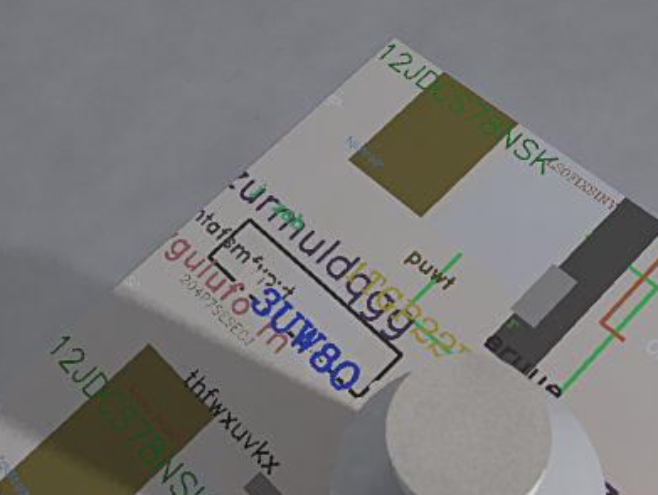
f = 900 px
**Measure the bottle near (x=468, y=475) to the spot at (x=95, y=344), straight line. Use millimeters.**
about 257 mm

**Given the spot at (x=419, y=15) and the bottle near (x=468, y=475), return the one farther from the camera.**
the spot at (x=419, y=15)

**Find the distance between the spot at (x=502, y=433) and the spot at (x=330, y=150). Use millimeters.**
about 264 mm

**What distance separates the spot at (x=601, y=487) from the camera (millimeters)?**
about 210 mm

**quick q: the spot at (x=330, y=150) under 210 mm from the cam?**
no

**Say whether the spot at (x=86, y=150) is located less than 900 mm from the camera that shot this.**
yes

**What's the camera's distance to the spot at (x=95, y=344) (millimeters)?**
about 387 mm

